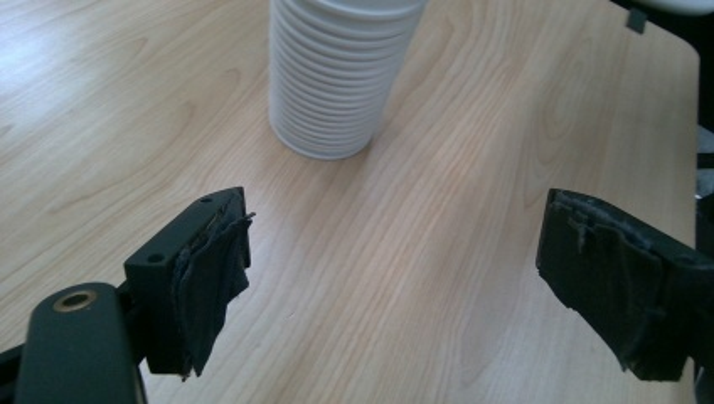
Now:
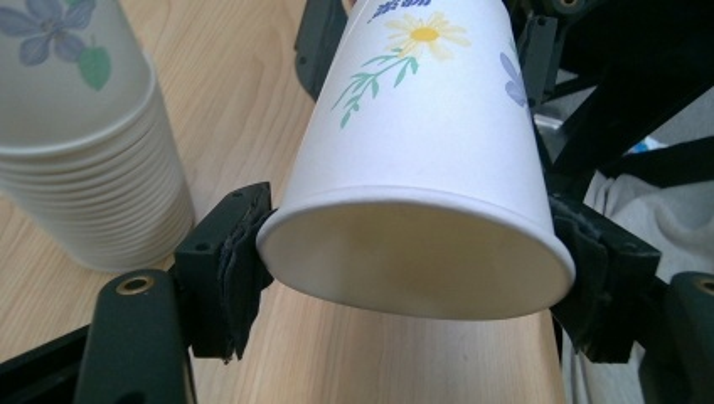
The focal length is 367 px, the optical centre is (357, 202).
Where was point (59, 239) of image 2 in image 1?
[285, 107]
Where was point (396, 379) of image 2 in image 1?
[521, 340]
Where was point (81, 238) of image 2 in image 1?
[306, 110]
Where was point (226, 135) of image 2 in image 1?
[411, 77]
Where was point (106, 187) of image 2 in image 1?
[359, 67]
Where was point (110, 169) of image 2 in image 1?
[373, 50]
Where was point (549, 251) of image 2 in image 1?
moved
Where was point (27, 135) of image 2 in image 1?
out of view
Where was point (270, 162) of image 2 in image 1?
[444, 112]
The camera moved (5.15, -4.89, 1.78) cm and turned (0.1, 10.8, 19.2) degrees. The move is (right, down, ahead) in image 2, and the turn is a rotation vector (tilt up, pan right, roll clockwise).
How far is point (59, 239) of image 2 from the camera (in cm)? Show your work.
Same point in image 1: (285, 107)
Lens distortion: small
Without the rotation = (285, 107) rotated by (-0.1, -10.8, -19.2) degrees = (181, 144)
Disparity in x = 181 − 59 = 122 px
Pixels from centre = 181 − 357 = -176 px
Depth = (focal length × move right − pixels from centre × move ahead) ÷ disparity = (367 × 5.15 − (-176) × 1.78) ÷ 122 = (1890.05 − (-313.28)) ÷ 122 = 2203.33 ÷ 122 = 18.1 cm
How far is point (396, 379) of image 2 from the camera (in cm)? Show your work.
Same point in image 1: (521, 340)
Lens distortion: small
Without the rotation = (521, 340) rotated by (-0.1, -10.8, -19.2) degrees = (478, 285)
Disparity in y = 285 − 379 = -94 px
Pixels from centre = 285 − 202 = 83 px
Depth = (focal length × move down − pixels from centre × move ahead) ÷ disparity = (367 × (-4.89) − 83 × 1.78) ÷ (-94) = (-1794.63 − 147.74) ÷ (-94) = -1942.37 ÷ (-94) = 20.7 cm
